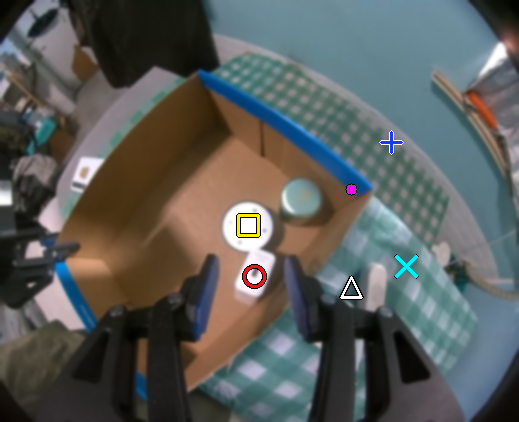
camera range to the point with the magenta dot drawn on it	6.5 inches
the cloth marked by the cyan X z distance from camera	8.8 inches
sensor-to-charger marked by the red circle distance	7.4 inches
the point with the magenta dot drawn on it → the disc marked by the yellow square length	4.7 inches
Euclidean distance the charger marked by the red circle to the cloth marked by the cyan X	9.1 inches
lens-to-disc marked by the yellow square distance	8.9 inches
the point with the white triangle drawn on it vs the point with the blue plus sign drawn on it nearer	The point with the white triangle drawn on it
